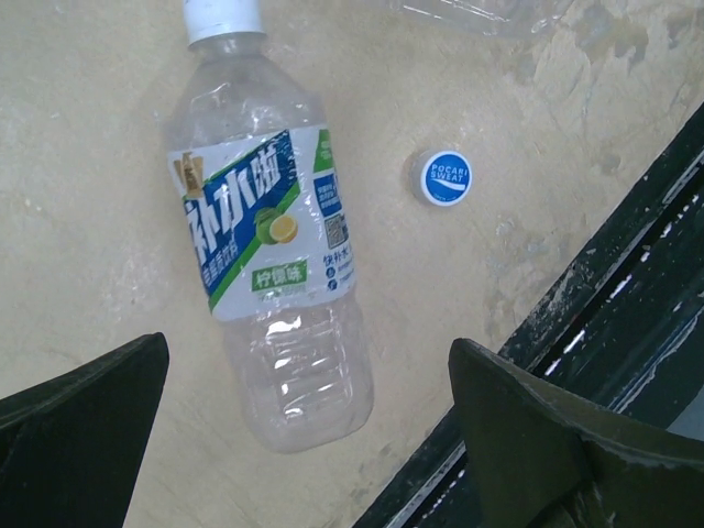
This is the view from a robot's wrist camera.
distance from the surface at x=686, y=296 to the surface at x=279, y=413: 28.3 cm.
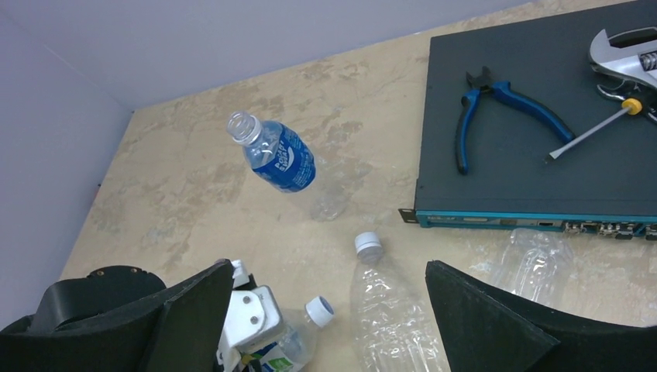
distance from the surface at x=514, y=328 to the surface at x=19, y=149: 85.1 cm.
